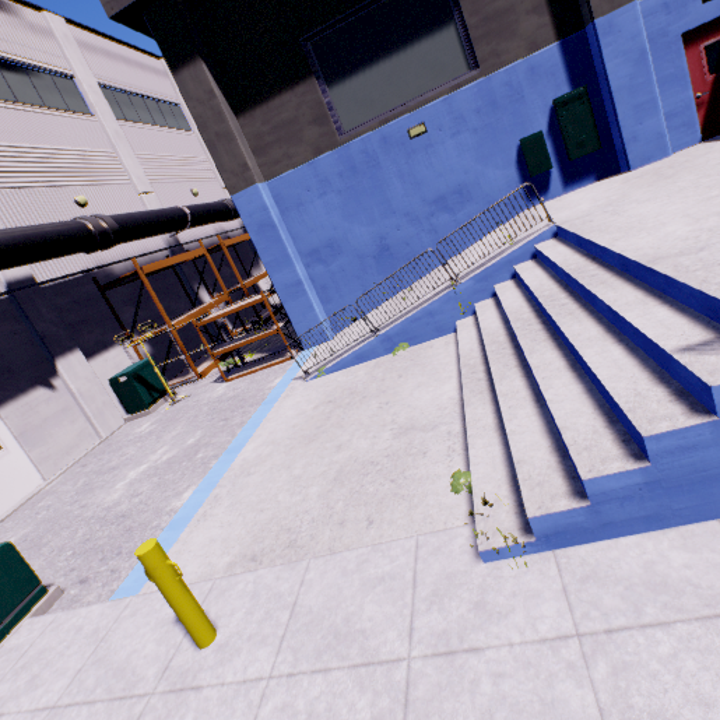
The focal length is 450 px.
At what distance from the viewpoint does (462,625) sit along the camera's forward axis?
3.62 m

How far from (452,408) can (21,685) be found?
608 cm

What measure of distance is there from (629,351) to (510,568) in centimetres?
240

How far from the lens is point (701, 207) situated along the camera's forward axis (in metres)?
5.90

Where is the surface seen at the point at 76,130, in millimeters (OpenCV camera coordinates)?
(-10991, -8933, 17008)

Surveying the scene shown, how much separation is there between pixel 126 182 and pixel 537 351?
19393 mm

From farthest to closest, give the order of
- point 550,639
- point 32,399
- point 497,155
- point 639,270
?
point 32,399, point 497,155, point 639,270, point 550,639

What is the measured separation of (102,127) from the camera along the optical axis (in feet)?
60.3

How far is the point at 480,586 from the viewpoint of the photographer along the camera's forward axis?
385cm

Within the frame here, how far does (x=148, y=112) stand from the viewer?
2207 cm

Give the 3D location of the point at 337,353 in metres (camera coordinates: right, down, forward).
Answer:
(-0.56, -0.21, 11.61)

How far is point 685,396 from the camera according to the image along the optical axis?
3.52m

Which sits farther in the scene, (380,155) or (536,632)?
(380,155)

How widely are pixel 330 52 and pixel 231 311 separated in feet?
25.1

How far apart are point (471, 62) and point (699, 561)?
11739 millimetres

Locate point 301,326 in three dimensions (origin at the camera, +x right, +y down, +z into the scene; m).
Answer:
(-1.80, -1.08, 13.86)

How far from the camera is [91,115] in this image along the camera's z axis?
18.0 m

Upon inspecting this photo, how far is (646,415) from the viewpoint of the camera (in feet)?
11.5

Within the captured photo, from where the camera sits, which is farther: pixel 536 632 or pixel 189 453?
pixel 189 453

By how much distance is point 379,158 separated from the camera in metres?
12.0

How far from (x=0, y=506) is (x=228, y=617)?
32.8 ft

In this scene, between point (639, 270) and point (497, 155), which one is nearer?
point (639, 270)

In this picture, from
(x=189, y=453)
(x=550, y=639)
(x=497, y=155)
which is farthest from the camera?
(x=497, y=155)
